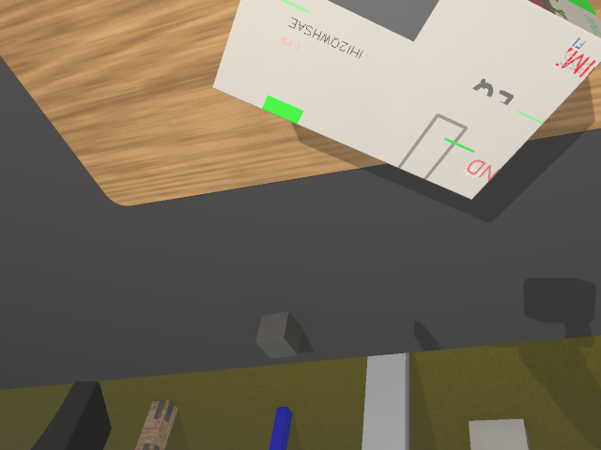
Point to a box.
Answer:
[414,75]

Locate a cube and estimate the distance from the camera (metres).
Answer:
(279, 335), 0.463 metres

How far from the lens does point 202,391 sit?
231.0 centimetres

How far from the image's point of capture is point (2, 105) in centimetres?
35.5

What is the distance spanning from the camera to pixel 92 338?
22.57 inches

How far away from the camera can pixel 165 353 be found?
57.3cm

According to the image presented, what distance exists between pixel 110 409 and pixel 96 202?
2.531 m

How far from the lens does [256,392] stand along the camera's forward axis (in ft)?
7.339

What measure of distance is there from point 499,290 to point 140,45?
1.054 ft

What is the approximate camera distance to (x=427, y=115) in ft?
0.747

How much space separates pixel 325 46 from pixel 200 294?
0.321 meters

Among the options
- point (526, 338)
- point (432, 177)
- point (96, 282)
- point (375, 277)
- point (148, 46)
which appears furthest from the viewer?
point (96, 282)

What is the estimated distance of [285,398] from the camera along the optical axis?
2240 mm

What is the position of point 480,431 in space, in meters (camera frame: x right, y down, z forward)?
(0.730, 0.840, 2.079)

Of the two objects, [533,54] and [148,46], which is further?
[148,46]

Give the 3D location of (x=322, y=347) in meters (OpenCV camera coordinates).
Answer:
(0.022, 0.123, 0.515)

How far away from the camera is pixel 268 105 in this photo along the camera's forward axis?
236 millimetres

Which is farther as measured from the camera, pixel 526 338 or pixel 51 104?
pixel 526 338

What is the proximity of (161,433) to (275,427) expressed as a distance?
537mm
